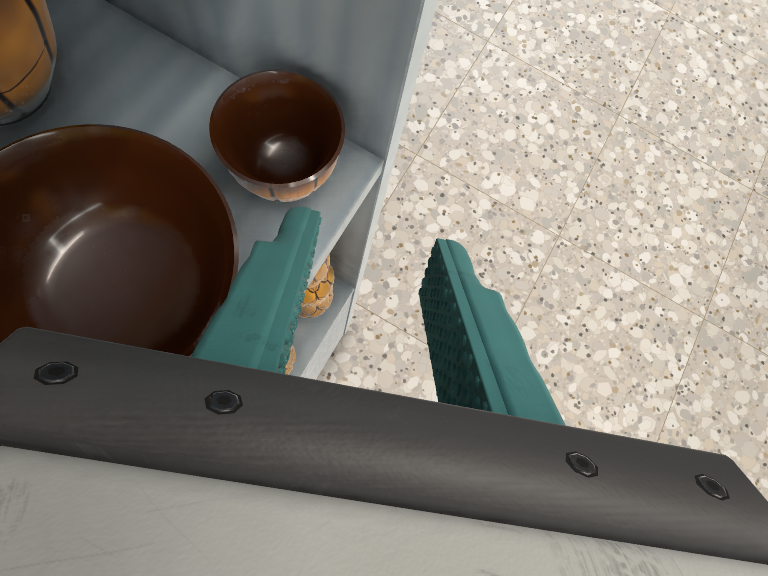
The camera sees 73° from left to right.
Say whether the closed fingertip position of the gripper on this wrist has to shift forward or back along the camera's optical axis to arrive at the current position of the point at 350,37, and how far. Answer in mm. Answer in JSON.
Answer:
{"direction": "forward", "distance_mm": 110}

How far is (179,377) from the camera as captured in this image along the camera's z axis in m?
0.07

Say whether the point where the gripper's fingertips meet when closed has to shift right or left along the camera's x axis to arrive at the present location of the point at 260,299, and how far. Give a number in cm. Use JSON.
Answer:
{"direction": "left", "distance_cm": 2.3}

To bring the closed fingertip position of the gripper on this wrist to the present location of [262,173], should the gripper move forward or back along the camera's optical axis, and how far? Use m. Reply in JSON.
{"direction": "forward", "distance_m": 0.190}

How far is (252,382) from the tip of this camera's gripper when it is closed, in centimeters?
11.7

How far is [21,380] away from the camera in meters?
0.06

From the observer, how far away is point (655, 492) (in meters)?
0.07

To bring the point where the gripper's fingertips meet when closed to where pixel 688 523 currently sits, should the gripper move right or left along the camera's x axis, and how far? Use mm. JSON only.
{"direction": "right", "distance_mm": 44}

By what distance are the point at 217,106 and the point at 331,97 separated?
0.07m

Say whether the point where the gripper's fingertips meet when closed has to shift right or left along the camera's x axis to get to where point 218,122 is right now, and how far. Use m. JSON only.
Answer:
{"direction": "left", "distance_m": 0.100}

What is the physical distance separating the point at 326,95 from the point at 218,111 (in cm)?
7.0

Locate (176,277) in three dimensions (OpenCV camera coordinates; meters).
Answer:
(-0.141, -0.007, 0.349)

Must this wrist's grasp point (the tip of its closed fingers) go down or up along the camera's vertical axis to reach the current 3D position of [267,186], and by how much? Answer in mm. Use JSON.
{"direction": "up", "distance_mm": 50}

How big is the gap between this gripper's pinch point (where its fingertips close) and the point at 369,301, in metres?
1.03

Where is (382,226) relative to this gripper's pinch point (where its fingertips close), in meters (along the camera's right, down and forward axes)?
(0.001, -0.140, 1.083)

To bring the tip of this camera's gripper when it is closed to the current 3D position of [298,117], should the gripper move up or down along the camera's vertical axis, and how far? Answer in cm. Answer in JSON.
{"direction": "up", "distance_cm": 11.0}

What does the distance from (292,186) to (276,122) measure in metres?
0.08

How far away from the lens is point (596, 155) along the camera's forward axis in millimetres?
1390

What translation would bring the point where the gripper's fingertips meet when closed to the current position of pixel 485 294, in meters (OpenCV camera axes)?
(0.033, 0.014, -0.040)

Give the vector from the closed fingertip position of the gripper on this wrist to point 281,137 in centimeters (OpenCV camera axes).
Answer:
(-7.1, -9.9, 19.5)
